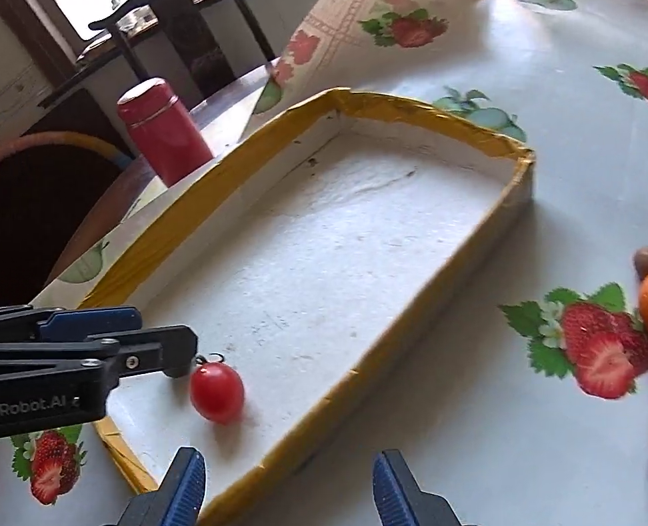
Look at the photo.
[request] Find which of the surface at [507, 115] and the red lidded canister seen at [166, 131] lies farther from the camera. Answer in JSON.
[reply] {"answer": "red lidded canister seen at [166, 131]"}
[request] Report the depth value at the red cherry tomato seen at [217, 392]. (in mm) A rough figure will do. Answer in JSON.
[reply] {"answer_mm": 194}
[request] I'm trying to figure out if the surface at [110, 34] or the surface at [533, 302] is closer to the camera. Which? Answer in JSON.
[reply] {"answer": "surface at [533, 302]"}
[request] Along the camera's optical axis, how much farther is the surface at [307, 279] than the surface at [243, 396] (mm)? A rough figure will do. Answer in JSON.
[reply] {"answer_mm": 64}
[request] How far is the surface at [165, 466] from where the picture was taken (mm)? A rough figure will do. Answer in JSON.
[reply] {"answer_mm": 199}
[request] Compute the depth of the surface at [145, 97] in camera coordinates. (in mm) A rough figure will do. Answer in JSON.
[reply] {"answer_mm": 387}
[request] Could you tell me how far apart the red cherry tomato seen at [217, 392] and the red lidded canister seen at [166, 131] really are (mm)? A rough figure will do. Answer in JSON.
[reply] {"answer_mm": 331}
